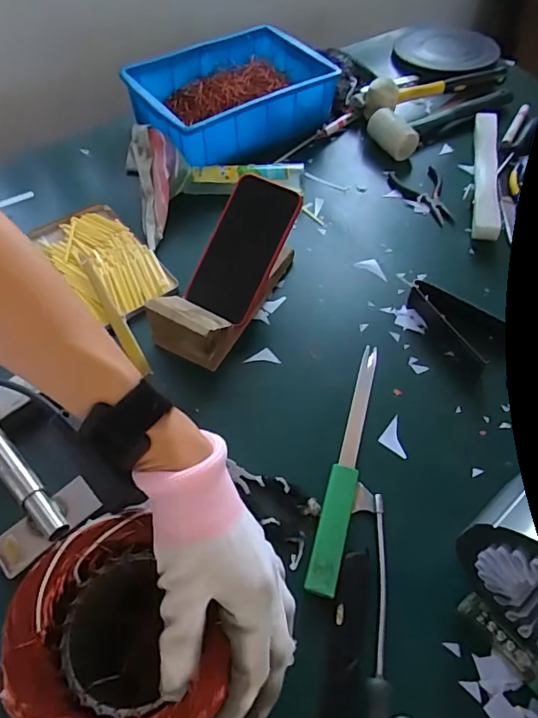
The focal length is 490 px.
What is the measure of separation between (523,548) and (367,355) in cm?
27.0

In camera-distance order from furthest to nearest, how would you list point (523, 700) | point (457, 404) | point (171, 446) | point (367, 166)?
point (367, 166) > point (457, 404) > point (523, 700) > point (171, 446)

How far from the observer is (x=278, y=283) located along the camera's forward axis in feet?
2.06

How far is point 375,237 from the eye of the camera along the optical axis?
67.9 cm

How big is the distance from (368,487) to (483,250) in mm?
369

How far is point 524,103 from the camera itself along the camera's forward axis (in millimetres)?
847

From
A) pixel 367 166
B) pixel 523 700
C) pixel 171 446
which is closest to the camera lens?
pixel 171 446

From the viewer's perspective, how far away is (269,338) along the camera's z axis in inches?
22.78

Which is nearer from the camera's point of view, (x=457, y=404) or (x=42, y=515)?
(x=42, y=515)

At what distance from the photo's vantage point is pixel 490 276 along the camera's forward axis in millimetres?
629

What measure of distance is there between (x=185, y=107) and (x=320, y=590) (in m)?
0.70

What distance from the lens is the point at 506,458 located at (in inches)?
19.49

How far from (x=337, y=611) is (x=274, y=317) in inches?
12.80

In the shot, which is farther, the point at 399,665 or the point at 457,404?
the point at 457,404

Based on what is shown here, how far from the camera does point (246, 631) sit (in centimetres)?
26.6

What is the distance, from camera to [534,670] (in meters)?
0.39

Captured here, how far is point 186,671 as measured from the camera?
0.853 ft

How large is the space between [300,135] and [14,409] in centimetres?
62.0

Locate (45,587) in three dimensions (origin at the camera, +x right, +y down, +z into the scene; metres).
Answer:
(-0.133, 0.136, 0.294)

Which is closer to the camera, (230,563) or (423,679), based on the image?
(230,563)

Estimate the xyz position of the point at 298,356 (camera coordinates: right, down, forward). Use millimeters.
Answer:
(34, -2, 565)

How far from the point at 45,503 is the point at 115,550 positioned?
15.1 cm

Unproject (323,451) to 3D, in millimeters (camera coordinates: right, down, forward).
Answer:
(54, 92, 490)
